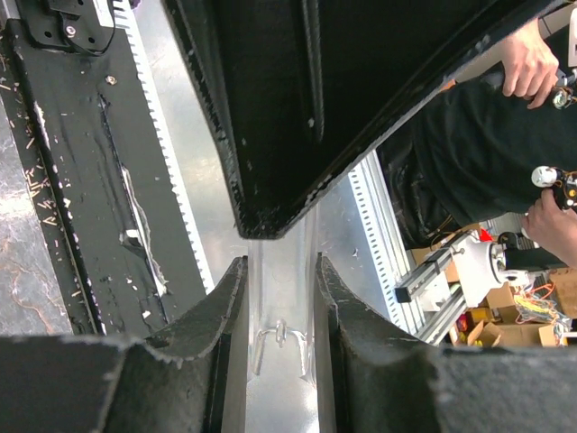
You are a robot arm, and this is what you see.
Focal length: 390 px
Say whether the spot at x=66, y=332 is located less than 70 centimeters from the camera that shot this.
Yes
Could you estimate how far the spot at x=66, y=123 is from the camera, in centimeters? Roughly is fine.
Roughly 36 centimeters.
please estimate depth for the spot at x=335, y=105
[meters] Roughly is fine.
Around 0.08 meters.
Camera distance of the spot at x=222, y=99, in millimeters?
The spot at x=222, y=99 sits about 86 millimeters away.
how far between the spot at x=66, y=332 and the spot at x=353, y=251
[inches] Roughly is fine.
They're about 18 inches apart.
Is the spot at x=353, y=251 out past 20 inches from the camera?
Yes
